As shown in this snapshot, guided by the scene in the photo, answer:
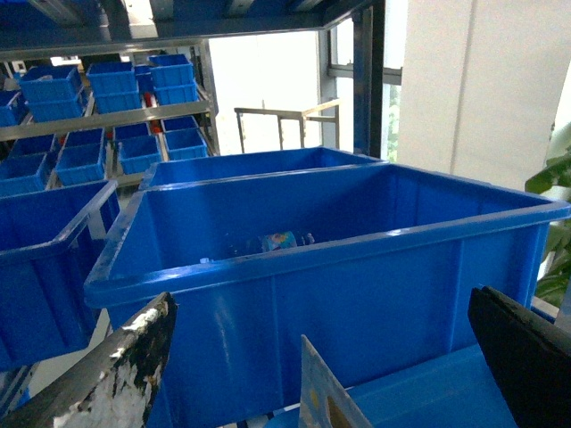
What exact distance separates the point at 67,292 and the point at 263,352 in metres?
0.334

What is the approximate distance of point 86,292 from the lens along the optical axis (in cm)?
25.5

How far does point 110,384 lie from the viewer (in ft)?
0.229

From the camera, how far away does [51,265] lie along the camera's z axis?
469mm

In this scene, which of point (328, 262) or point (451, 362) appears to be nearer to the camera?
point (328, 262)

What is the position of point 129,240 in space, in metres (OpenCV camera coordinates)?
(-0.176, 0.018, 0.381)

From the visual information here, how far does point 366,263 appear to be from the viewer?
0.327 m

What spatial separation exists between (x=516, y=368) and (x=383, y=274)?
257mm

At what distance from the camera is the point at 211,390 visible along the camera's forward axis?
317 millimetres

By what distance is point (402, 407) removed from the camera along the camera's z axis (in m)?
0.357

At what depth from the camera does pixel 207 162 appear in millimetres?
899

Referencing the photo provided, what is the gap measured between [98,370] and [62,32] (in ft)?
2.732

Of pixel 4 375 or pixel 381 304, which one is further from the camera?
pixel 4 375

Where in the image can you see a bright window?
(268, 86)

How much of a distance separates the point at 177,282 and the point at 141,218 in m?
0.264

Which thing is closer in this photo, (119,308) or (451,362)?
(119,308)

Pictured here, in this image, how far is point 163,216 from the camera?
600 millimetres

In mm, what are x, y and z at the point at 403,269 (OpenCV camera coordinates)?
(103, 44, 345)
